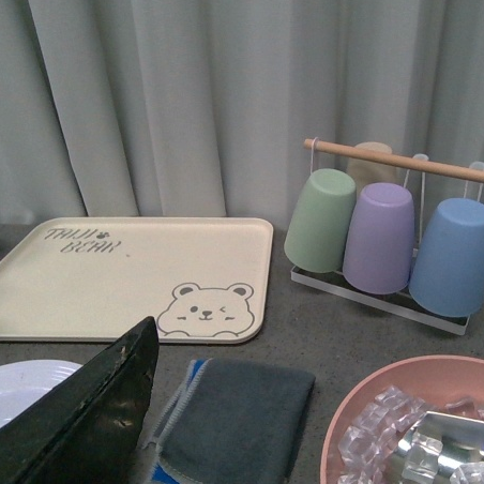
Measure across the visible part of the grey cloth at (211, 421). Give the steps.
Real size ≈ 12.9 cm
Endpoints: (157, 421), (302, 421)
Apparent size = 302 − 157 = 145 px
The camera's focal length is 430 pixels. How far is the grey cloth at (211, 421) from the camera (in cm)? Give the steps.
Distance from the camera = focal length × real size / apparent size = 430 × 12.9 / 145 = 38.3 cm
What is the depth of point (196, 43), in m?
0.547
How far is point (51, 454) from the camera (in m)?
0.063
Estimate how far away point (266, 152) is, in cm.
63.0
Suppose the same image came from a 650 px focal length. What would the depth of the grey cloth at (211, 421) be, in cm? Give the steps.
Distance from the camera = focal length × real size / apparent size = 650 × 12.9 / 145 = 57.8 cm
